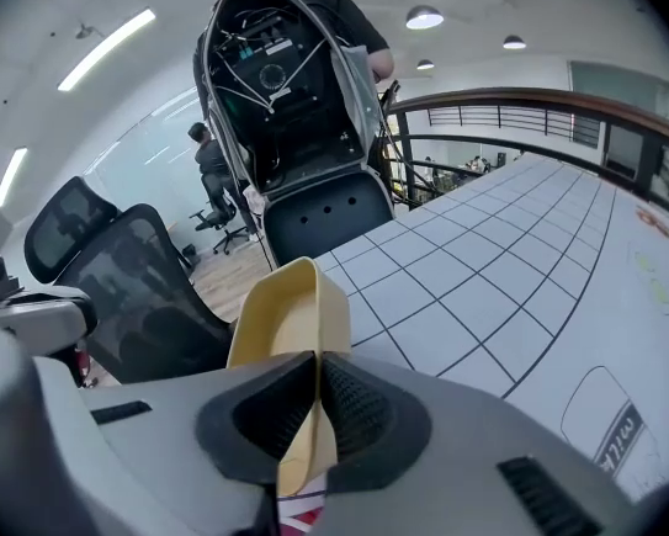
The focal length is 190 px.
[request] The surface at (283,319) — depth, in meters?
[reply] 0.182 meters
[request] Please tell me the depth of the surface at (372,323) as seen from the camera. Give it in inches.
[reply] 9.2 inches
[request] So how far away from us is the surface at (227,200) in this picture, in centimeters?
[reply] 240.8 centimeters
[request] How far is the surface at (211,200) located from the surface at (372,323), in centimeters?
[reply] 284.0 centimeters
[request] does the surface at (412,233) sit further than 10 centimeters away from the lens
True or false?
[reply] True
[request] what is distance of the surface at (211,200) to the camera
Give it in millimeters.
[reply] 2211 millimeters
